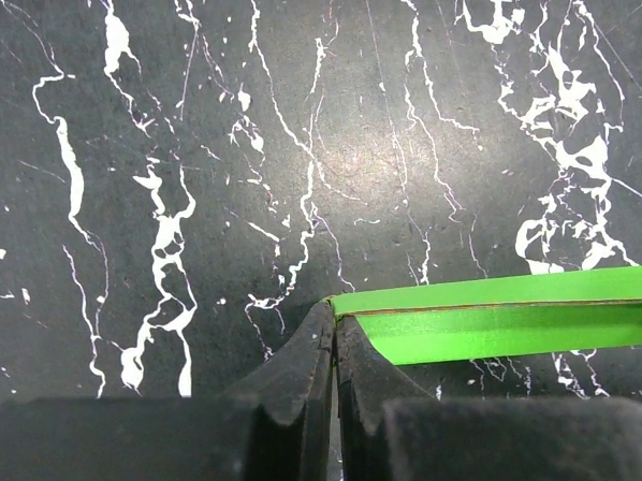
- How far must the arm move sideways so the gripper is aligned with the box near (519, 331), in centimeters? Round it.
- 6 centimeters right.
